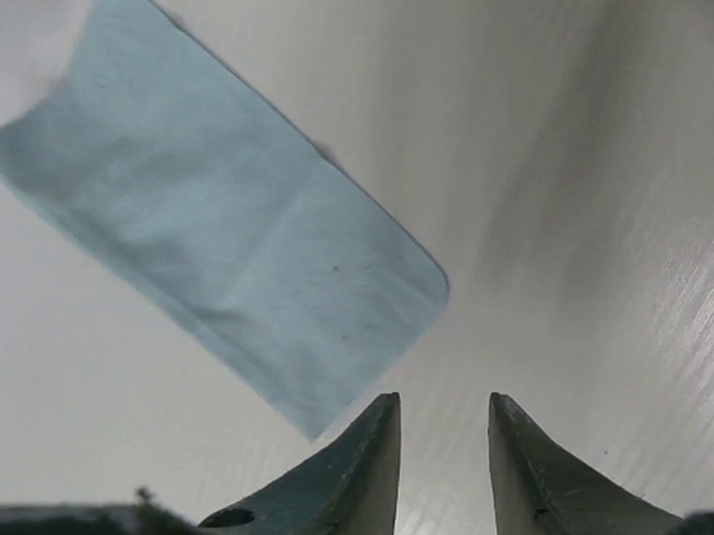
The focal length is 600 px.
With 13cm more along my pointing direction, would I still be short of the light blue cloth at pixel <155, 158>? no
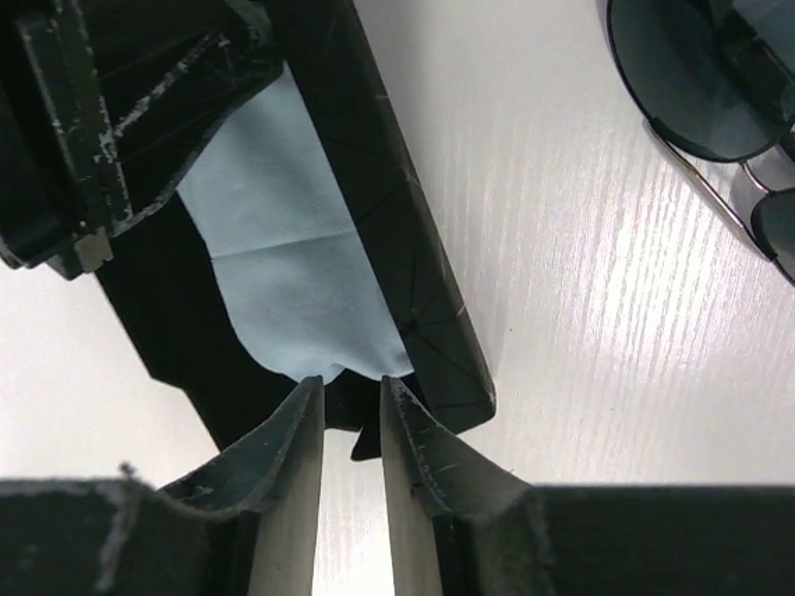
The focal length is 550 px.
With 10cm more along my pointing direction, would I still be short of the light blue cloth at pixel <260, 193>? no
